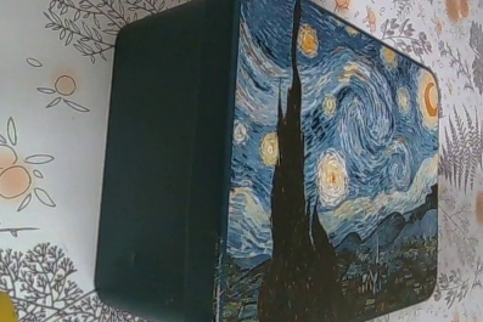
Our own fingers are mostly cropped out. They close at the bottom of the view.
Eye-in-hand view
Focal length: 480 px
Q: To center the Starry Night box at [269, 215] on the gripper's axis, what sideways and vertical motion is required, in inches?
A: In the gripper frame, pointing the fingers straight at the Starry Night box at [269, 215] calls for a shift of 0.3 in right and 0.9 in down.
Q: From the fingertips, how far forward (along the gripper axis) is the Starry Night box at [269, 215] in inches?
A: Approx. 2.5 in.
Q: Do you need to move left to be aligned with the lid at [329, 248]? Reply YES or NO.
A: NO
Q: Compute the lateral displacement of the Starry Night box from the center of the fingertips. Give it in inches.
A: 0.3 in right to line up with the Starry Night box.
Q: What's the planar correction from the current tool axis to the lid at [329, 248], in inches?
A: Aligning the claw with the lid at [329, 248] in the gripper's own frame takes 1.2 in right and 1.9 in down.
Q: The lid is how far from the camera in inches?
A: Roughly 7.3 in from the viewpoint.
